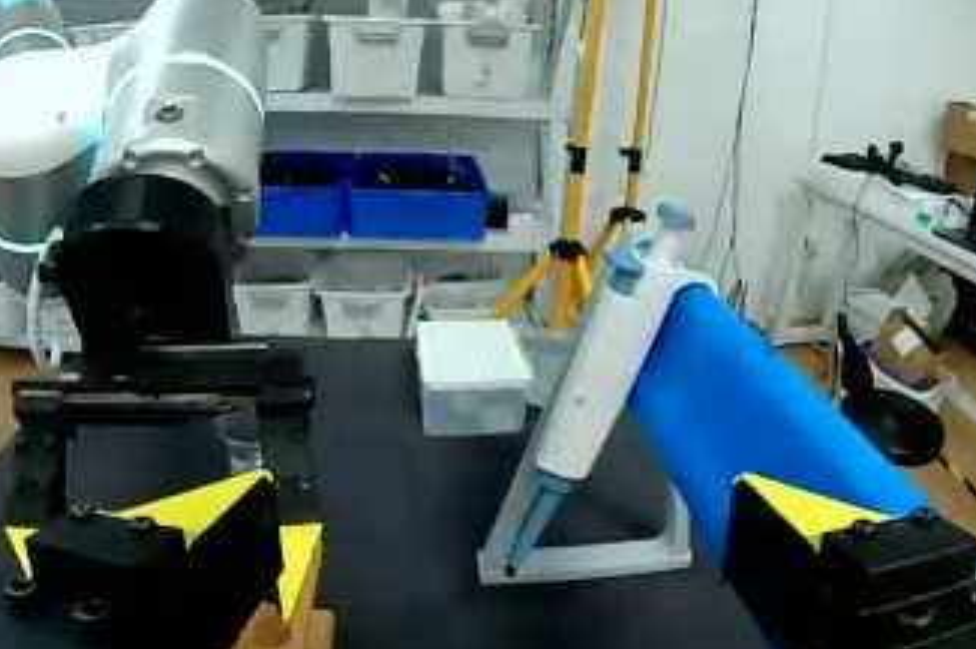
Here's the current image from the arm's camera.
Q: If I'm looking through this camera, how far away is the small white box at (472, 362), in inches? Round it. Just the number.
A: 24
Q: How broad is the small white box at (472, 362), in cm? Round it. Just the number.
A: 10
